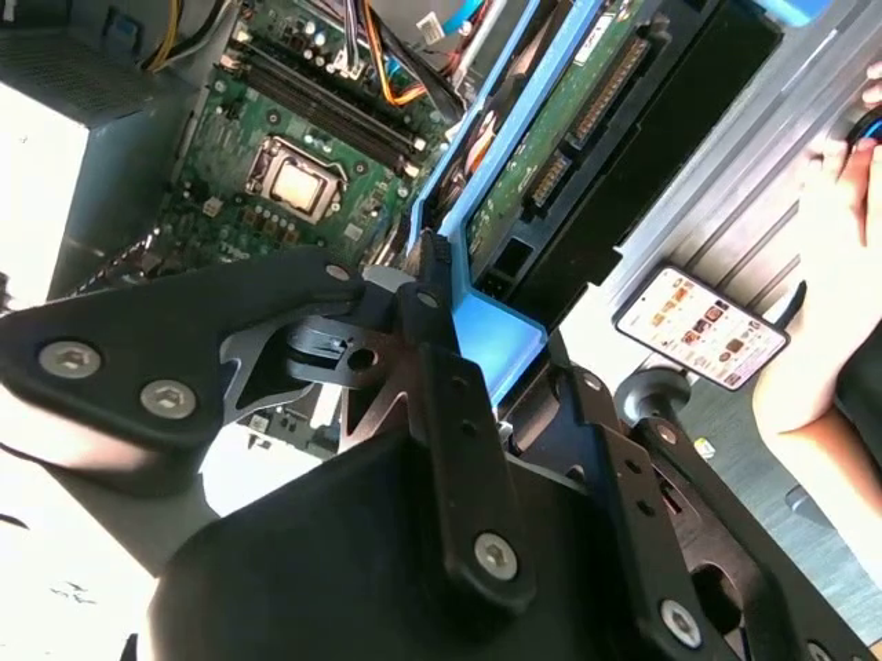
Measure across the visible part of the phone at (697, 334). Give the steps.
True span ≈ 7.6 cm
Edges: (681, 364), (720, 296)
Apparent span = √((720 - 681)² + (364 - 296)²) = 78 px
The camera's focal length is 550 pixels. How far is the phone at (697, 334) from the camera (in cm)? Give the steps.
Depth = focal length × true span / apparent span = 550 × 7.6 / 78 = 53.6 cm
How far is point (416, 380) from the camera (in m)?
0.089
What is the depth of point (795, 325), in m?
0.517
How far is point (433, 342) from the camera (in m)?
0.102
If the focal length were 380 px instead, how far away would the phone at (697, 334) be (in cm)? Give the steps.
Depth = focal length × true span / apparent span = 380 × 7.6 / 78 = 37.0 cm
